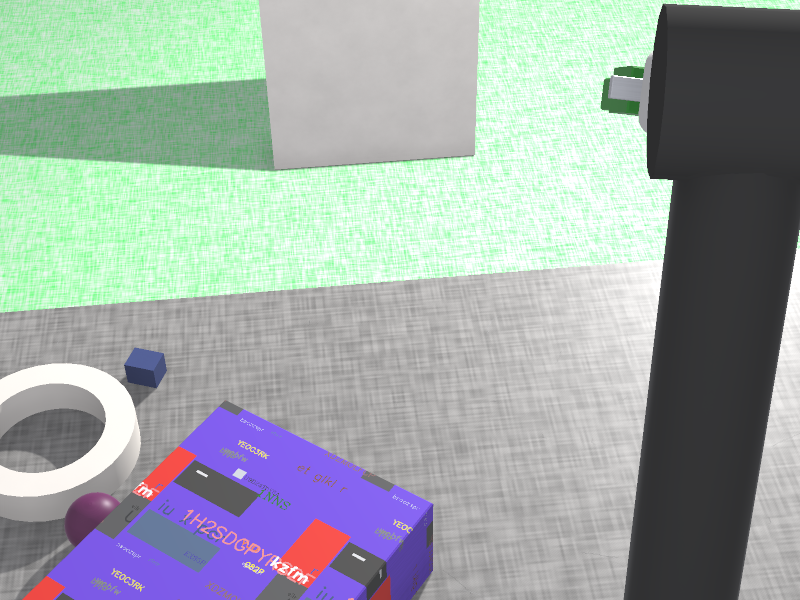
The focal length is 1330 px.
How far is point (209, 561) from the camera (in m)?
0.709
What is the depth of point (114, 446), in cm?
82.3
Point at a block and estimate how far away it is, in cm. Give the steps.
Position in the image: (145, 367)
Edge pixels: (125, 363), (165, 372)
Span in pixels = √((165 - 125)² + (372 - 363)²) = 41 px
True span ≈ 2.7 cm
Distance from the camera = focal length × true span / span in pixels = 1330 × 2.7 / 41 = 87.6 cm
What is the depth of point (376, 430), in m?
0.862
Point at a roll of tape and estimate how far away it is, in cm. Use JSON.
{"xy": [89, 469], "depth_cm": 80.9}
